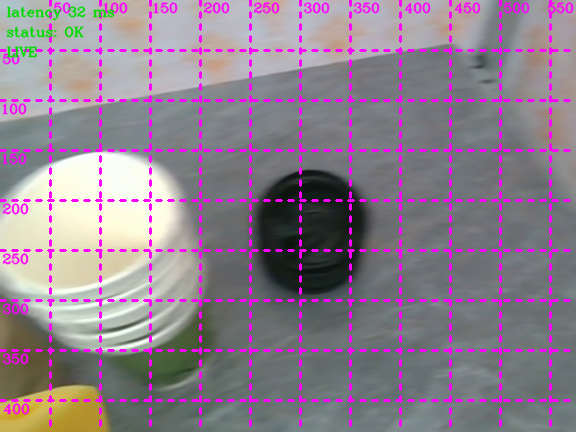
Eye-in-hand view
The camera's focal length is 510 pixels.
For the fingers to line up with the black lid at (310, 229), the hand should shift 0.037 m to the left.
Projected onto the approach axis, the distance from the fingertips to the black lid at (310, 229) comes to 0.297 m.
